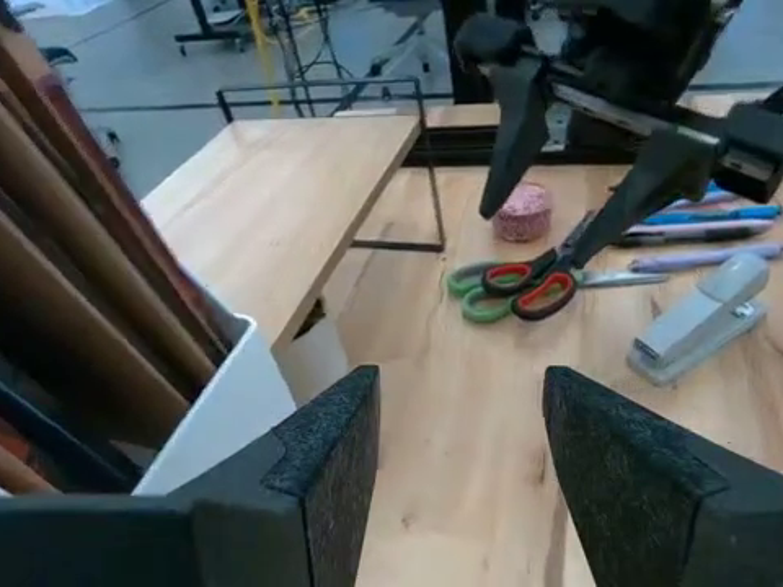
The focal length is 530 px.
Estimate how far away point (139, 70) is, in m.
3.787
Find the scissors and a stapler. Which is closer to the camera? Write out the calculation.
Scissors: pixel (552, 313), depth: about 44.5 cm
Stapler: pixel (698, 320), depth: about 39.5 cm
Depths: 39.5 < 44.5
Closer to the camera: stapler
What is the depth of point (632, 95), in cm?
26.4
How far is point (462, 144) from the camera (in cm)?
70.2
